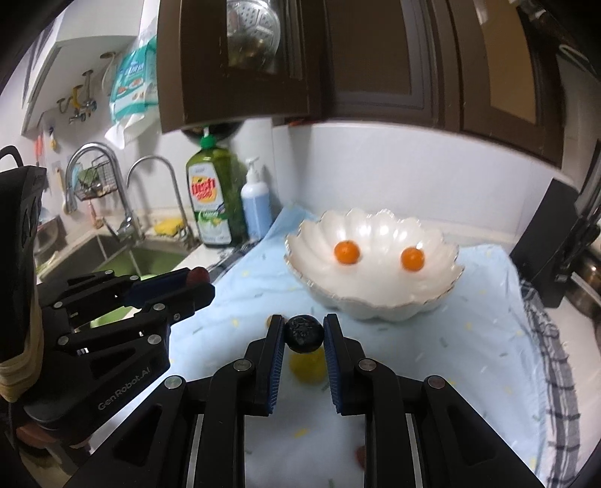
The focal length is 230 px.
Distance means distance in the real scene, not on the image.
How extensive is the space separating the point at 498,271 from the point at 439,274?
0.17 metres

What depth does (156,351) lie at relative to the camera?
81 millimetres

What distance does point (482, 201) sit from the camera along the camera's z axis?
1.244 ft

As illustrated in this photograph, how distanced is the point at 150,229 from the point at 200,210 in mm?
376

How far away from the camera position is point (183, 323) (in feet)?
1.00

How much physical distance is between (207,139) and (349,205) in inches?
13.17

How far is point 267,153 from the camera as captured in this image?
1.534 ft

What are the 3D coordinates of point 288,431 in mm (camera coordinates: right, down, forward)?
(-15, 170, 182)

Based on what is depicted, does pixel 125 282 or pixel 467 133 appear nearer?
pixel 125 282

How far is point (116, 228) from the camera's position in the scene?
0.75 meters

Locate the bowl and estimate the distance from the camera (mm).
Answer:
[394, 312], 246 mm

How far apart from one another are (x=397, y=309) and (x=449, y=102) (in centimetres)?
46.0

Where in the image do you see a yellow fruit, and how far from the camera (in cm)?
[307,366], 21.5 cm

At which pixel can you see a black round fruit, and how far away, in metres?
(303,333), 0.112 metres

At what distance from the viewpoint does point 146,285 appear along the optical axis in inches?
5.10

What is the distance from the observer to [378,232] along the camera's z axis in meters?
0.45

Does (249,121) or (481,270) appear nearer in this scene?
(481,270)

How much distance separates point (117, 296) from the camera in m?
0.12

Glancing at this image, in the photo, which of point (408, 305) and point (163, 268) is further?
point (163, 268)

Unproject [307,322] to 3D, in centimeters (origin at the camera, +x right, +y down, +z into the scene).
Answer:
(0.2, 3.3, 11.7)
